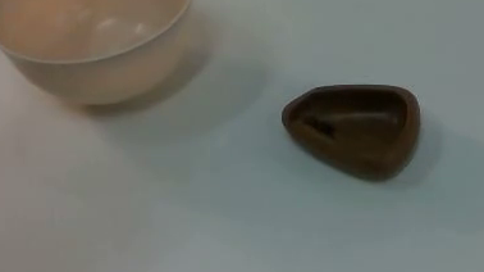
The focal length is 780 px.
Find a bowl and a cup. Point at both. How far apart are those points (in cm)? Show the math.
Bowl: at (90, 13), depth ~ 61.7 cm
Cup: at (359, 153), depth ~ 50.5 cm
Gap across the image ~ 23.7 cm
Depth gap = 61.7 - 50.5 = 11.2 cm
Distance = sqrt(gap across the image**2 + depth gap**2) = sqrt(23.7**2 + 11.2**2) = 26.2 cm
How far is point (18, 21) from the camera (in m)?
0.57
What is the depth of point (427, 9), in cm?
63.7
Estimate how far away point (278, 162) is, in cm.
53.2
